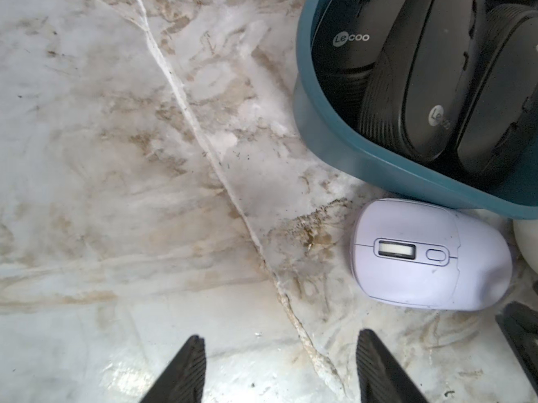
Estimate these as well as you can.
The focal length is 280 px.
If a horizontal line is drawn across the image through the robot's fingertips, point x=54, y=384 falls below it.
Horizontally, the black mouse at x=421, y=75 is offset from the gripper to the right.
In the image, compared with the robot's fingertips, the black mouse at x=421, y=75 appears higher.
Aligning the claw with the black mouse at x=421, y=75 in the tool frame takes 2.5 inches to the right and 3.0 inches up.
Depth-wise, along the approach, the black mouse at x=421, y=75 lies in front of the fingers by 2.6 inches.
